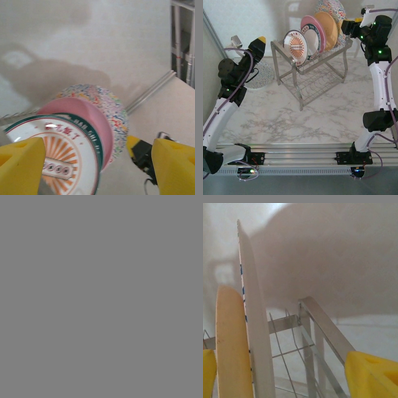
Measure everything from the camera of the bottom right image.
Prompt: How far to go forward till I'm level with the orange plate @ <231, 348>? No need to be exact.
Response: About 4 cm.

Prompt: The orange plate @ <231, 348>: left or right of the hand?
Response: Hmm, left.

